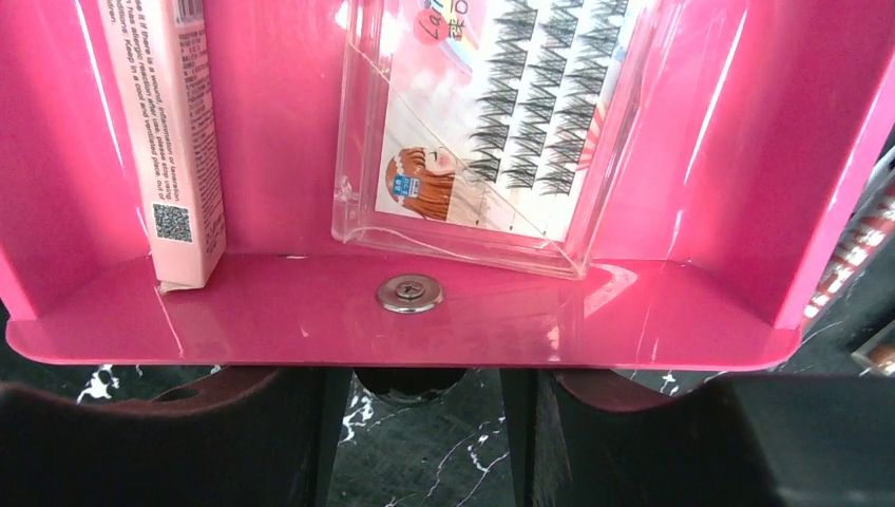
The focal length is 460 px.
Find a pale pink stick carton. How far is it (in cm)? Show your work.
Pixel: (170, 138)
Opposite edges: (132, 146), (214, 136)
Size in the image = √((214 - 132)² + (146 - 136)²) = 83 px
Real size ≈ 1.5 cm
Distance from the camera = focal length × real size / size in the image = 460 × 1.5 / 83 = 8.3 cm
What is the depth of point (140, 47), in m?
0.08
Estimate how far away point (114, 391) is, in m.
0.19
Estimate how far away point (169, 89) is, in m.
0.08
